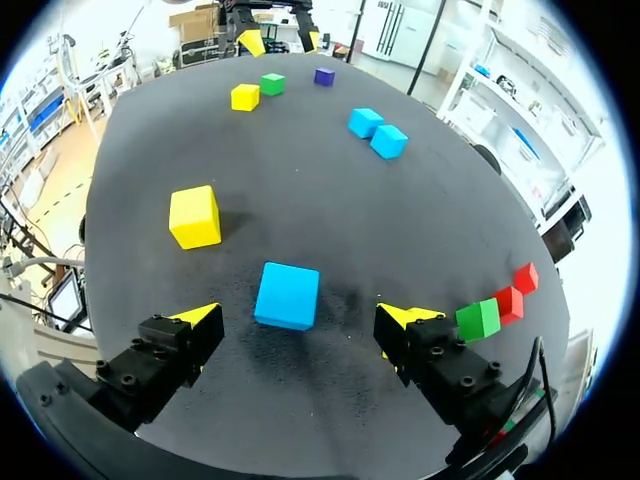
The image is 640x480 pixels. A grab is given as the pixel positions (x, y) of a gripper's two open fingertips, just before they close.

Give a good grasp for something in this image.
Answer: [[243, 295], [327, 309]]

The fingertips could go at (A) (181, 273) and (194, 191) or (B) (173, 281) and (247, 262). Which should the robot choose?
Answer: A

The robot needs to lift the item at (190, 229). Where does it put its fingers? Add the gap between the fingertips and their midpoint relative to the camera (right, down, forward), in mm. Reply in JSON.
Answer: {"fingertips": [[167, 231], [233, 218]], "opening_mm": 52, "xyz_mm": [-76, -6, 137]}

